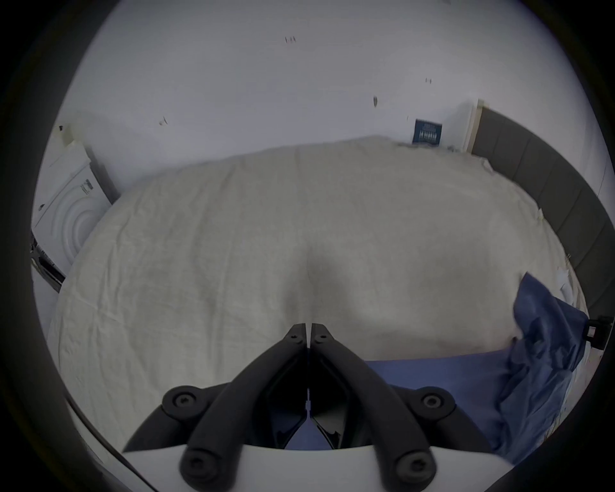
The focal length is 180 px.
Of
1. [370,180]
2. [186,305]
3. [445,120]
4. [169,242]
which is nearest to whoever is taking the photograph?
[186,305]

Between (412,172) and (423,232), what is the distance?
26.3 centimetres

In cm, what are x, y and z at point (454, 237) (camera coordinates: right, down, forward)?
(30.0, -1.9, 29.6)

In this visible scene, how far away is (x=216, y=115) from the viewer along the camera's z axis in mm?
592

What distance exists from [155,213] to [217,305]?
44.6cm

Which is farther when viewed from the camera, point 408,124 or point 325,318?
point 408,124

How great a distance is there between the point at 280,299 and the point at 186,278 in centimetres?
18.4

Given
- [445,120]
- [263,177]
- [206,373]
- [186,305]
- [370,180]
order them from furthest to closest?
[445,120], [263,177], [370,180], [186,305], [206,373]

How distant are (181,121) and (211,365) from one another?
0.949 m

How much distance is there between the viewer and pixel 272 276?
0.277m

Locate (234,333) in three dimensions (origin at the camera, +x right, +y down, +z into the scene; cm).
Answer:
(-10.2, 12.1, 22.0)

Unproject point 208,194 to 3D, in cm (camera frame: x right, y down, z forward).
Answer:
(-29.0, -15.0, 46.1)

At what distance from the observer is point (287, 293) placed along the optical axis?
0.844 ft

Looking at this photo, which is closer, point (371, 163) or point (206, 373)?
point (206, 373)

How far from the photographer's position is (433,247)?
287mm

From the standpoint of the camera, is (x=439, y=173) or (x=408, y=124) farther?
(x=408, y=124)

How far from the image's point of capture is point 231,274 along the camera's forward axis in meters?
0.281

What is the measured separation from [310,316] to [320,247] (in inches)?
4.77

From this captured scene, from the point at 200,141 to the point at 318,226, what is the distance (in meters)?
0.769

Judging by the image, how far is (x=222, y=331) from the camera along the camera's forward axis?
0.222 metres

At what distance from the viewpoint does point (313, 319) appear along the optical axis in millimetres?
230

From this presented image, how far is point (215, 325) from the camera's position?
228 millimetres

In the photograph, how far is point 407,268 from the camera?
0.877ft
